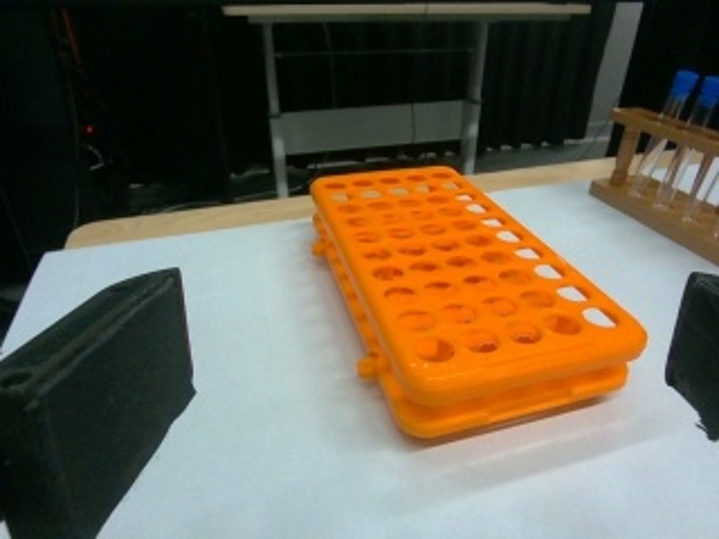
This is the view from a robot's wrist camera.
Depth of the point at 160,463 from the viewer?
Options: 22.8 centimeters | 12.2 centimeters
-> 22.8 centimeters
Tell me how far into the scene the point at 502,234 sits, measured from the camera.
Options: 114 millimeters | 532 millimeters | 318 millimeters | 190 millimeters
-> 318 millimeters
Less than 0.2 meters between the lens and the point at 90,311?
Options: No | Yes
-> Yes
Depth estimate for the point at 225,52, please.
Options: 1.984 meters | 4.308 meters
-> 1.984 meters
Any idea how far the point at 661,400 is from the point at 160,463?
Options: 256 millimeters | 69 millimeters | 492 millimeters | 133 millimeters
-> 256 millimeters
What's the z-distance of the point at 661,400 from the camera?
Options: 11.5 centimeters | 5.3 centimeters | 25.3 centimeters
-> 25.3 centimeters
